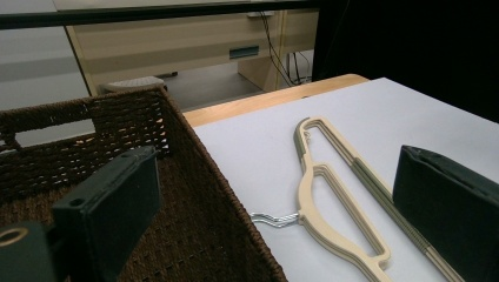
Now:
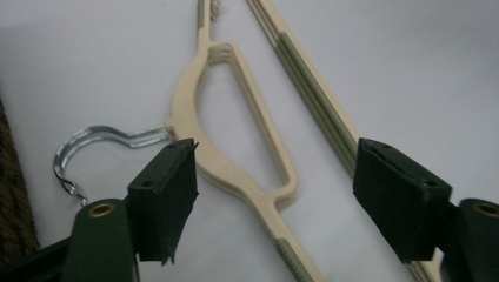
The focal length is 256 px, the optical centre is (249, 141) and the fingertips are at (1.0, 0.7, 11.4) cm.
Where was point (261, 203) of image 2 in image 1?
[371, 264]
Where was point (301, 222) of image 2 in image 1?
[398, 280]
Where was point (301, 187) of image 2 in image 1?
[392, 257]
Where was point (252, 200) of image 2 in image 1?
[364, 261]
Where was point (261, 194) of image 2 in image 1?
[369, 258]
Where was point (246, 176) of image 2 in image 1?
[356, 247]
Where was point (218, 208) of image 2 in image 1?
[339, 268]
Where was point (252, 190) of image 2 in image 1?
[362, 255]
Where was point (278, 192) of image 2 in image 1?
[379, 257]
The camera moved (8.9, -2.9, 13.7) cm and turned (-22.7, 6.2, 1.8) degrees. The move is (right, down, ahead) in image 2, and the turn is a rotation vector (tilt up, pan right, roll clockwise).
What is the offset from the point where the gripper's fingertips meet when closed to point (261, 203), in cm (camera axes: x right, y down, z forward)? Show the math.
Same point in image 1: (371, 264)
Lens distortion: small
With the camera's turn undone = (371, 264) rotated by (22.7, -6.2, -1.8) degrees = (331, 149)
Parallax in x = 331 - 261 = 70 px
Pixels from centre = 331 - 249 = 82 px
Depth = (focal length * move right - pixels from centre * move ahead) / parallax = (256 * 8.9 - 82 * 13.7) / 70 = (2278.4 - 1123.4) / 70 = 1155 / 70 = 16.5 cm
Right of the camera = (x - centre x) * depth / focal length = (261 - 249) * 16.5 / 256 = 0.8 cm
Down from the camera = (y - centre y) * depth / focal length = (203 - 141) * 16.5 / 256 = 4.0 cm
Offset = (right, down, depth) - fingertips = (0.8, 4.0, 16.5) - (1.0, 0.7, 11.4) = (-0.2, 3.3, 5.1) cm
Between the fingers? no
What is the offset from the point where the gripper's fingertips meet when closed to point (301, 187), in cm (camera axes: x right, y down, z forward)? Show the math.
Same point in image 1: (392, 257)
Lens distortion: small
With the camera's turn undone = (392, 257) rotated by (22.7, -6.2, -1.8) degrees = (349, 142)
Parallax in x = 349 - 301 = 48 px
Pixels from centre = 349 - 249 = 100 px
Depth = (focal length * move right - pixels from centre * move ahead) / parallax = (256 * 8.9 - 100 * 13.7) / 48 = (2278.4 - 1370) / 48 = 908.4 / 48 = 18.9 cm
Right of the camera = (x - centre x) * depth / focal length = (301 - 249) * 18.9 / 256 = 3.8 cm
Down from the camera = (y - centre y) * depth / focal length = (187 - 141) * 18.9 / 256 = 3.4 cm
Offset = (right, down, depth) - fingertips = (3.8, 3.4, 18.9) - (1.0, 0.7, 11.4) = (2.8, 2.7, 7.5) cm
Between the fingers? no
